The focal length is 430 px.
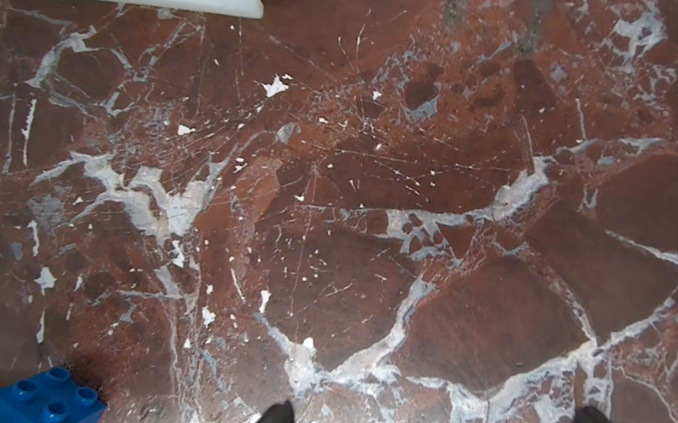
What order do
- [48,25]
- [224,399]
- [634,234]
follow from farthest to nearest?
1. [48,25]
2. [224,399]
3. [634,234]

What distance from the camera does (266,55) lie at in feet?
0.754

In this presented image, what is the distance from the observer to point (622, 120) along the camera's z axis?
19.1 centimetres

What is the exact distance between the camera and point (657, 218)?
18.6 cm

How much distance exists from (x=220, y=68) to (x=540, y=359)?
0.687ft

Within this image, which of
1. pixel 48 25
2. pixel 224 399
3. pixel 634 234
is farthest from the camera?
pixel 48 25

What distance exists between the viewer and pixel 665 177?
0.609ft

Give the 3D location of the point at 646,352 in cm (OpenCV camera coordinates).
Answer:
(14.7, 6.4, 18.7)

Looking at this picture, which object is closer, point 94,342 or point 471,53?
point 471,53

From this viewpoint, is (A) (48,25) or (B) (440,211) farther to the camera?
(A) (48,25)

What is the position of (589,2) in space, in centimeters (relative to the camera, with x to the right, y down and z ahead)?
(12.8, -10.1, 19.5)

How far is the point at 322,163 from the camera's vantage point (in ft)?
0.730

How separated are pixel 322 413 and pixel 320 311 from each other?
0.146 ft

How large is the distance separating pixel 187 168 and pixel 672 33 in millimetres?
255

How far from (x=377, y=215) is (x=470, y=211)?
0.046 metres

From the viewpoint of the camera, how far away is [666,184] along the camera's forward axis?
0.185 m

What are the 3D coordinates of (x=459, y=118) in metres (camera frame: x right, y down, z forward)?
(0.061, -0.044, 0.208)

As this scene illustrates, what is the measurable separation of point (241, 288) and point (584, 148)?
0.596 feet

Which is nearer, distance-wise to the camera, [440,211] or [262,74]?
[440,211]

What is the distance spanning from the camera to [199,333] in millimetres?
233

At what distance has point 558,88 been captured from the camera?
0.198 metres

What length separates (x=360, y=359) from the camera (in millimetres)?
216
